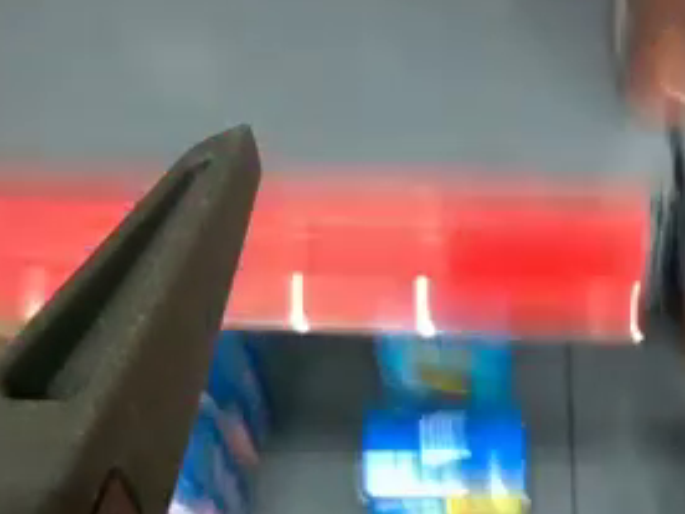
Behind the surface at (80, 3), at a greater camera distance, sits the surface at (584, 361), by 11.5 in.
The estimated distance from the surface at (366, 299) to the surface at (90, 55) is 5.2 in.
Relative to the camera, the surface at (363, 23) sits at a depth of 11.6 in.
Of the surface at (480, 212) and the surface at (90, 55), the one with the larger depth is the surface at (90, 55).
